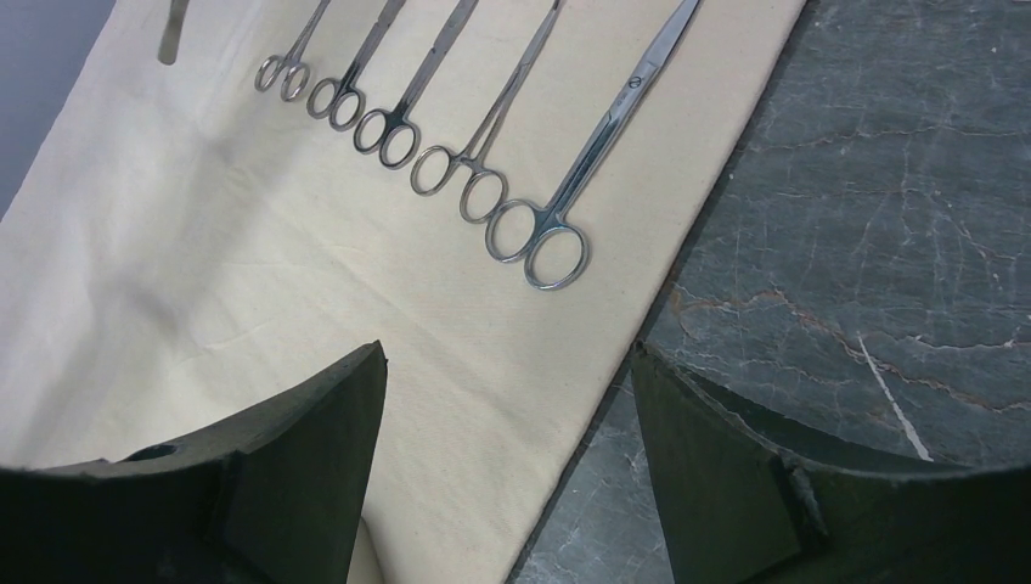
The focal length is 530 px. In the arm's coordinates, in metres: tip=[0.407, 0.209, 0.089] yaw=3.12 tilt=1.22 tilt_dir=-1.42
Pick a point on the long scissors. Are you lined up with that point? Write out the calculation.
Long scissors: at (595, 135)
Where the gripper would land if lowered straight down: (587, 383)
Error right in the image ≈ 0.010 m
Error up in the image ≈ 0.111 m
Image right, in the arm's axes = (cos(yaw), sin(yaw)) = (cos(3.12), sin(3.12)) = (-1.000, 0.022)
Image up, in the arm's axes = (-sin(yaw), cos(yaw)) = (-0.022, -1.000)
Move = error right * image right + error up * image up = 0.010 * (-1.000, 0.022) + 0.111 * (-0.022, -1.000) = (-0.012, -0.111) m
Goal = tip + move = (0.407, 0.209) + (-0.012, -0.111) = (0.395, 0.098) m
Distance to move = sqrt((-0.012)^2 + (-0.111)^2) = 0.112 m
Lined up (within 0.02 m)? 0.112 >= 0.02, so no
